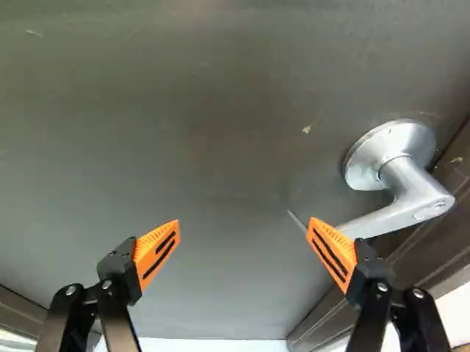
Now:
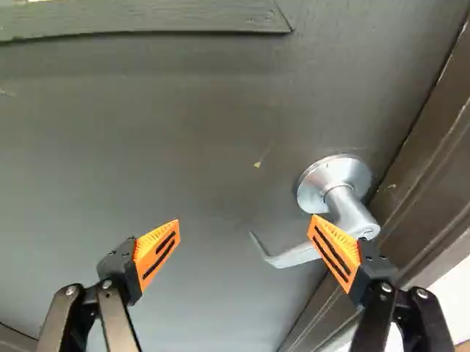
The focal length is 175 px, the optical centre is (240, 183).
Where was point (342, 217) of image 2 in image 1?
[408, 191]
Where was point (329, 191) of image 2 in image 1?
[387, 163]
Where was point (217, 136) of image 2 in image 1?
[265, 90]
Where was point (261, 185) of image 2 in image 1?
[304, 155]
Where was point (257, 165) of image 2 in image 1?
[306, 130]
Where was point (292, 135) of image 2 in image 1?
[353, 92]
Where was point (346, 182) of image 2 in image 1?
[406, 152]
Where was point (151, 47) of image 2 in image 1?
out of view
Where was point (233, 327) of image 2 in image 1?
[247, 310]
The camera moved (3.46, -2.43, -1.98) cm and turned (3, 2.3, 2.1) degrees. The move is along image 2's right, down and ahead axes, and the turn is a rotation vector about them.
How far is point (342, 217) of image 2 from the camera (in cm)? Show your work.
Same point in image 1: (408, 191)
Lens distortion: small
Corrected for the turn = (408, 191) rotated by (-3, -2.3, -2.1) degrees = (396, 194)
Parallax in x = 396 − 342 = 54 px
Pixels from centre = 396 − 240 = 156 px
Depth = (focal length × move right − pixels from centre × move ahead) / parallax = (175 × 3.46 − 156 × (-1.98)) / 54 = (605.5 − (-308.88)) / 54 = 914.38 / 54 = 16.9 cm
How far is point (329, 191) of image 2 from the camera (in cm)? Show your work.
Same point in image 1: (387, 163)
Lens distortion: small
Corrected for the turn = (387, 163) rotated by (-3, -2.3, -2.1) degrees = (374, 168)
Parallax in x = 374 − 329 = 45 px
Pixels from centre = 374 − 240 = 134 px
Depth = (focal length × move right − pixels from centre × move ahead) / parallax = (175 × 3.46 − 134 × (-1.98)) / 45 = (605.5 − (-265.32)) / 45 = 870.82 / 45 = 19.4 cm
